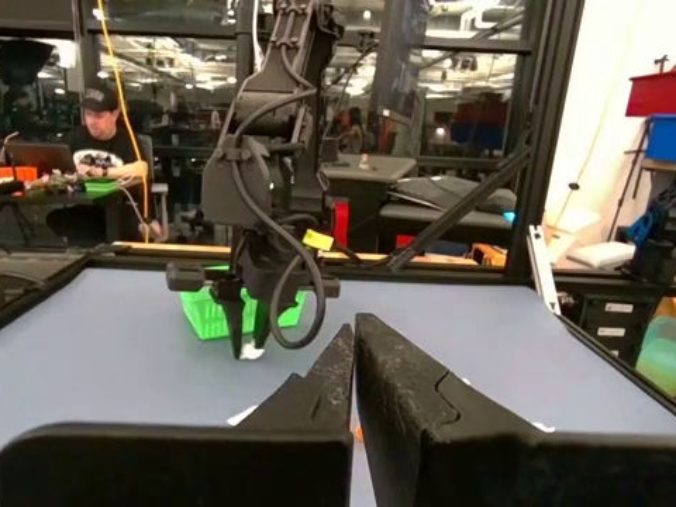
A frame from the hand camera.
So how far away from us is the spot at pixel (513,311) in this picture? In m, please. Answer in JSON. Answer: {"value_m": 0.70}
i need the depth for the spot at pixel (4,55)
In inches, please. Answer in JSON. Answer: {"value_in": 114}
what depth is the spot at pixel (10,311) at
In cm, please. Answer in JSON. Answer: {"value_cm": 54}
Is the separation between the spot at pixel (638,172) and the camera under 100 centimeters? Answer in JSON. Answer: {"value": false}
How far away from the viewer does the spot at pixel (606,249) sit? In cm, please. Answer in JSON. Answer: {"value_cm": 145}
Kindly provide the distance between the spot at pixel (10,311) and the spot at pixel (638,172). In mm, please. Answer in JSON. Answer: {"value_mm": 3453}
